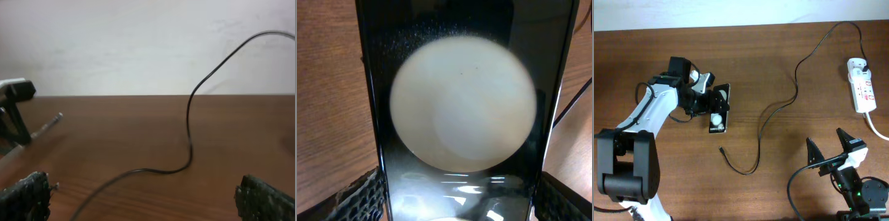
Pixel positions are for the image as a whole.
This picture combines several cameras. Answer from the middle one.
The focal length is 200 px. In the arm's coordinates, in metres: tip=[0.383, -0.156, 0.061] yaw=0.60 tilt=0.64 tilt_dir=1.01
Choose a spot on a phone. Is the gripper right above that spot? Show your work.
Phone: at (460, 73)
Spot straight below the gripper: (461, 181)
Gap right in the image ≈ -0.003 m
Gap up in the image ≈ 0.051 m
Image right, in the arm's axes = (cos(yaw), sin(yaw)) = (cos(0.60), sin(0.60)) = (0.825, 0.565)
Image up, in the arm's axes = (-sin(yaw), cos(yaw)) = (-0.565, 0.825)
Move = gap right × image right + gap up × image up = -0.003 × (0.825, 0.565) + 0.051 × (-0.565, 0.825) = (-0.031, 0.040) m
Target = tip + move = (0.383, -0.156) + (-0.031, 0.040) = (0.352, -0.116) m
Length of the move = √((-0.031)² + 0.040²) = 0.051 m
Lined up (within 0.02 m)? 0.051 ≥ 0.02, so no
